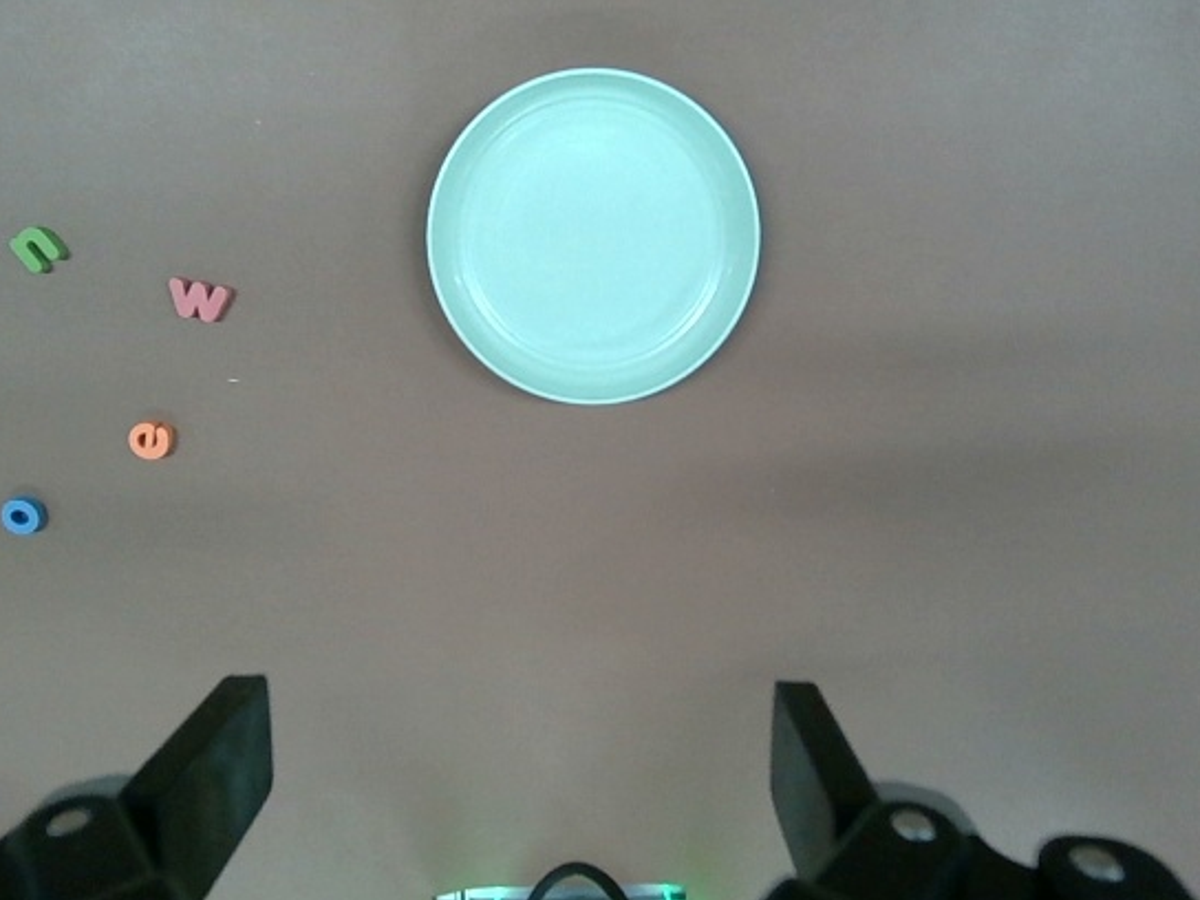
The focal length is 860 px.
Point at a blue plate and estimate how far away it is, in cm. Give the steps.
Position in the image: (592, 215)
Opposite edges: (592, 69), (592, 402)
Apparent span = 402 − 69 = 333 px
True span ≈ 19.8 cm
Depth = focal length × true span ÷ apparent span = 860 × 19.8 ÷ 333 = 51.1 cm
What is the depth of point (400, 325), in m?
0.55
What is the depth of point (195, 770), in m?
0.12
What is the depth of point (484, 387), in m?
0.56
